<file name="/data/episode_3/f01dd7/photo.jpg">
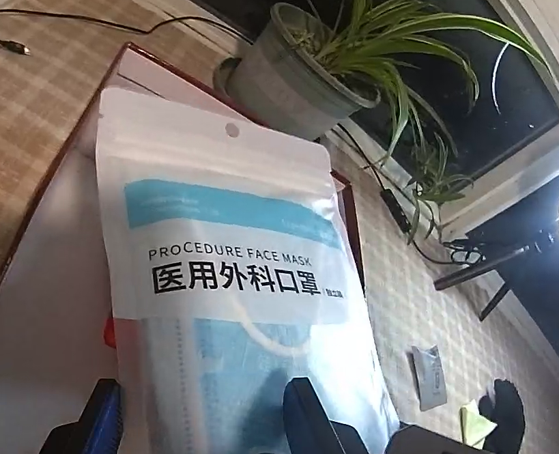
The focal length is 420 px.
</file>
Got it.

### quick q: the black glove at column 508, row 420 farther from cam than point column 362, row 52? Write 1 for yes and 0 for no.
1

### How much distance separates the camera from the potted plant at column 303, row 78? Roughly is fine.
39 cm

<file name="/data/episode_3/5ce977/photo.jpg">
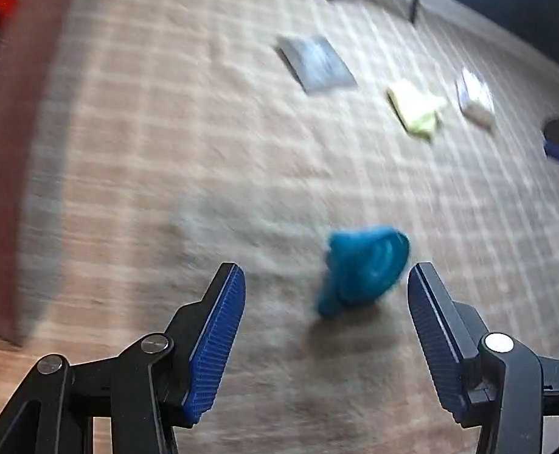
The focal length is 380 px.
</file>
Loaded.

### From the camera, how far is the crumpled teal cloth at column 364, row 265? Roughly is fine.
23 cm

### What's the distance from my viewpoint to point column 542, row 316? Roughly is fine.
32 cm

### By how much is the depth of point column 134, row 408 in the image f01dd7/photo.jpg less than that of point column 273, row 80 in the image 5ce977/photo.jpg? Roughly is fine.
22 cm

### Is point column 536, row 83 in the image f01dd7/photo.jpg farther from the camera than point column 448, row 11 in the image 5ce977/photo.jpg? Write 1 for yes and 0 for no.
0

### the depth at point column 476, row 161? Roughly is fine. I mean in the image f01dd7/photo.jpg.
65 cm

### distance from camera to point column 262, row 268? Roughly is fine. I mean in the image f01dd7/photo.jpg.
15 cm

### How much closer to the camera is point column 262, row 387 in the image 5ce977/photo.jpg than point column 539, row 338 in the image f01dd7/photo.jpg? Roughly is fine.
72 cm

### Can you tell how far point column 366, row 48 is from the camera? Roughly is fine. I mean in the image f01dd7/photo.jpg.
42 cm

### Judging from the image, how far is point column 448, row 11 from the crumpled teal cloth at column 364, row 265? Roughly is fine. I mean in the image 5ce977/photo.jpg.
67 cm

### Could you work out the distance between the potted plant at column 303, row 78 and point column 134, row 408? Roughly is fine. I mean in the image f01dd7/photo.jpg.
35 cm

